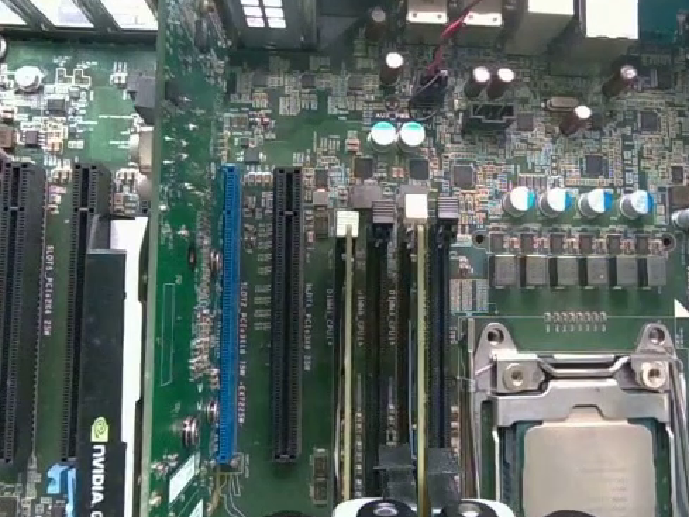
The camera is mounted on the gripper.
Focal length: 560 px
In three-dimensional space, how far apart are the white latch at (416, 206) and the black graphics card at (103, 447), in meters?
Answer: Approximately 0.102 meters.
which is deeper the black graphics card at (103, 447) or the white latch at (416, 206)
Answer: The white latch.
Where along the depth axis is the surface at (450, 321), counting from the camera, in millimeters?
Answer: Approximately 181 millimeters.
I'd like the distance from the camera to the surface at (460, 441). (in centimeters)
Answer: Approximately 17.8 centimeters.
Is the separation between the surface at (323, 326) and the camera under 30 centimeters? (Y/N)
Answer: Y.
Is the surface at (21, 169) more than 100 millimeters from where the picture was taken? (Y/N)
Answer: Y.
